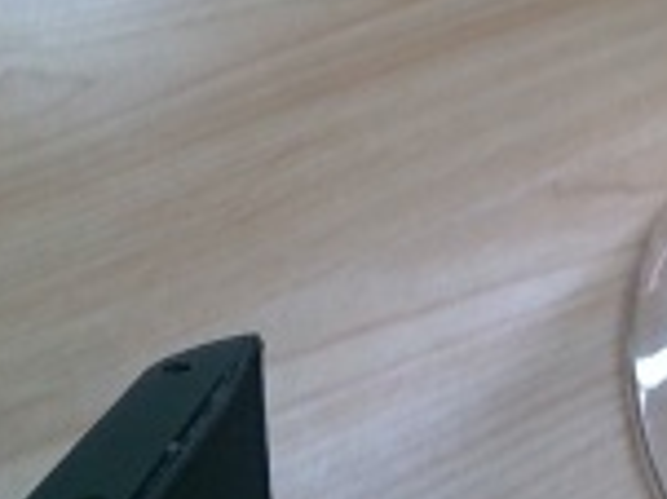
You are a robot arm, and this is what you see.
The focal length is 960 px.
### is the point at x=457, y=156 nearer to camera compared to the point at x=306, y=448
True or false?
false

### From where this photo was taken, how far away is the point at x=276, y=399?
Close to 0.152 m.

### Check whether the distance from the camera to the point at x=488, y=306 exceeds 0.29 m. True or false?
false

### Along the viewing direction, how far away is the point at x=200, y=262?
0.164 m, roughly.

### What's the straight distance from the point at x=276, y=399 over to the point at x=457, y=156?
I'd say 0.062 m.

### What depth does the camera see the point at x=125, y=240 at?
It's about 0.165 m away.

